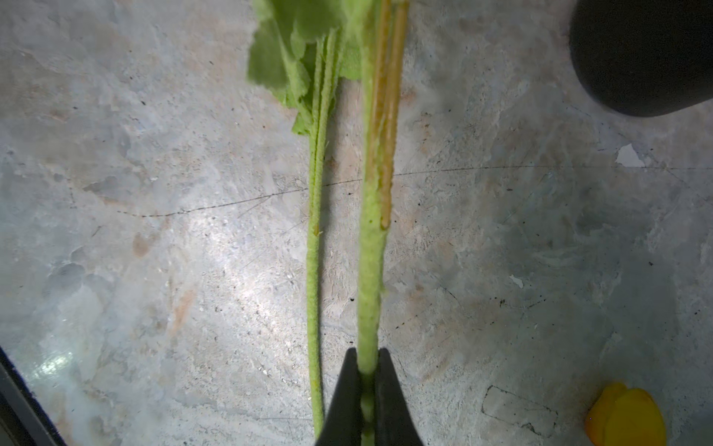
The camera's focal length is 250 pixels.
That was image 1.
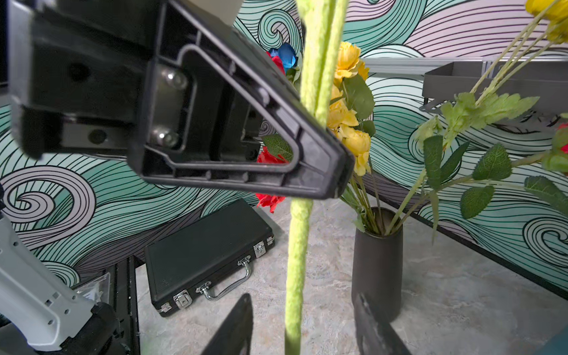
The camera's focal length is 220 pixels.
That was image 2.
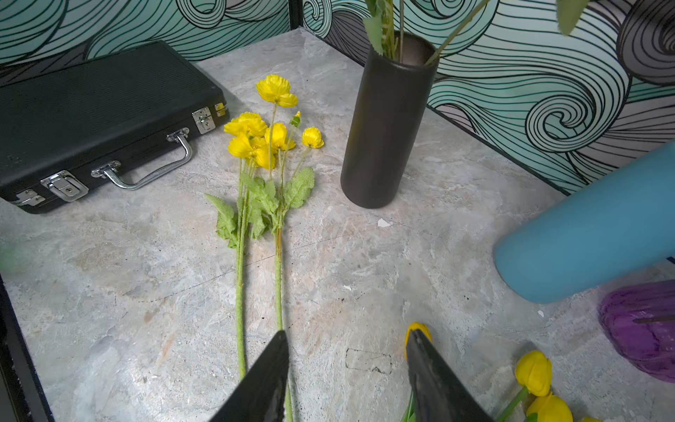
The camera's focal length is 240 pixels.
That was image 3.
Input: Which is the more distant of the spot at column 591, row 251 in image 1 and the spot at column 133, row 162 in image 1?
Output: spot at column 591, row 251 in image 1
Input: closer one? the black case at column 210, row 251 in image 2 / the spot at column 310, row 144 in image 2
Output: spot at column 310, row 144 in image 2
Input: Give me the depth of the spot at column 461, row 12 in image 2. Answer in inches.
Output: 16.4
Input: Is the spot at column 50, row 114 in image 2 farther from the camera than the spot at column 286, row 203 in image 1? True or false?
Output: False.
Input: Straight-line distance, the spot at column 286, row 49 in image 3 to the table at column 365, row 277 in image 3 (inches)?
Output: 23.8
